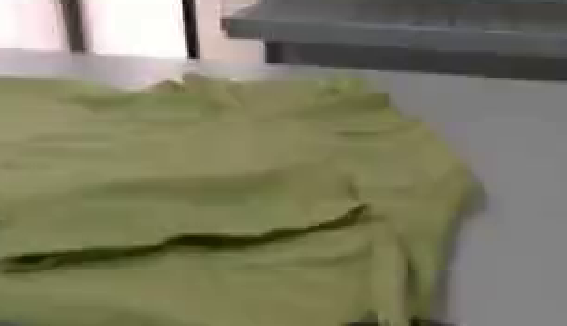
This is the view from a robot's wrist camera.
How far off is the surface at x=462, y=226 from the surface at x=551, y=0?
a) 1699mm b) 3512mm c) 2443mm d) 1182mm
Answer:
d
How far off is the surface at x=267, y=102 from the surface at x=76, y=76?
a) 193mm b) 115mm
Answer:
a
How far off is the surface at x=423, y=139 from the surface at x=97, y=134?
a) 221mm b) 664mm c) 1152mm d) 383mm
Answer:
a
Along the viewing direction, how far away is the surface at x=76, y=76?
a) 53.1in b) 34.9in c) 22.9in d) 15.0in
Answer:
c
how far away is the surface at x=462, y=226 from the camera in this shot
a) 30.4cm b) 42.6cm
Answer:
a
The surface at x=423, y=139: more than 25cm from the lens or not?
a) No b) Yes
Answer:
b
